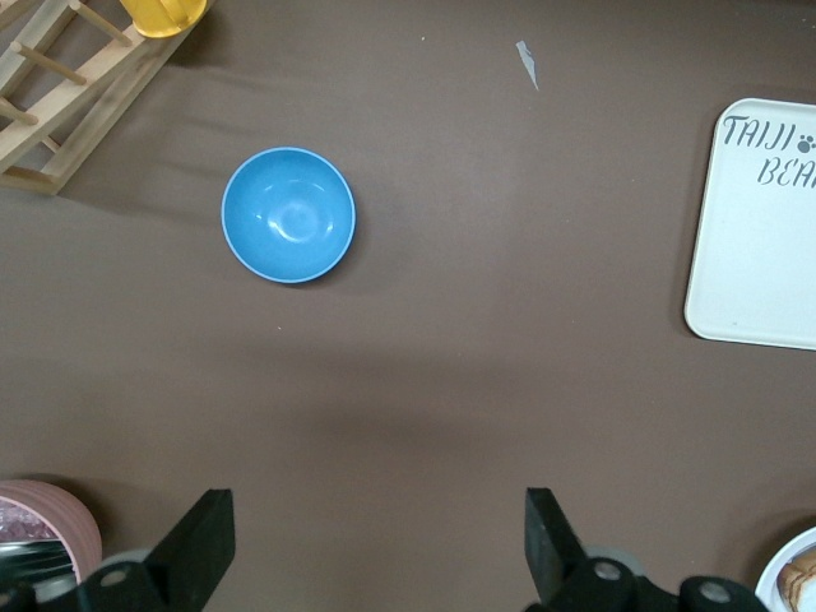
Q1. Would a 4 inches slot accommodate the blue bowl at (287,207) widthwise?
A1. no

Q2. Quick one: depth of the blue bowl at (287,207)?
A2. Roughly 530 millimeters from the viewpoint.

